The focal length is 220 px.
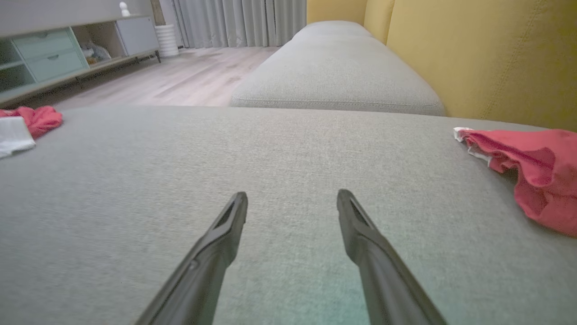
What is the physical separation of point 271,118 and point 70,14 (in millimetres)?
2919

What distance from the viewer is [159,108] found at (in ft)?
1.348

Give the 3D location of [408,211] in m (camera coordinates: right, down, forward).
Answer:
(0.098, 0.026, 0.183)

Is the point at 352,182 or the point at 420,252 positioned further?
the point at 352,182

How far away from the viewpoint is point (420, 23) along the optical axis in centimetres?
79.1

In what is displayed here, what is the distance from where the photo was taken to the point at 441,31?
24.59 inches

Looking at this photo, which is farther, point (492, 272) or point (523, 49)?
point (523, 49)

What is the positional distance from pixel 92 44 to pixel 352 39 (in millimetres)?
2482

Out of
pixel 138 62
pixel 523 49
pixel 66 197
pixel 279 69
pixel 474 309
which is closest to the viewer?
pixel 474 309

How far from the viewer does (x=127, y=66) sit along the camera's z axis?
2.599 m

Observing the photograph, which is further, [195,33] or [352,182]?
[195,33]

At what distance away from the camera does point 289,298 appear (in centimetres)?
13.8

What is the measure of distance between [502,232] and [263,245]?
18.4 centimetres

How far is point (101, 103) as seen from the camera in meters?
1.620

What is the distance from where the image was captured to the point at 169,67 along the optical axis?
2.452 meters

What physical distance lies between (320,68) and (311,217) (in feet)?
1.895

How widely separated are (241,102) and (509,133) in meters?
0.521

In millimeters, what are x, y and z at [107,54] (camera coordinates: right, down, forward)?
(-1804, -1249, 2131)

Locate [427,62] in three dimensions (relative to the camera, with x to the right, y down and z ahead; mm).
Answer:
(439, -374, 695)

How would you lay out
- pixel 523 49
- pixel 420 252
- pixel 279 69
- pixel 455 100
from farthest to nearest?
1. pixel 279 69
2. pixel 455 100
3. pixel 523 49
4. pixel 420 252

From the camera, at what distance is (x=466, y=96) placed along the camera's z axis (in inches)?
19.34

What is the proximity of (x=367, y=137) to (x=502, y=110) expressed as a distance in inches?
14.92

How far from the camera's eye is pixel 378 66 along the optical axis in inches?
26.23
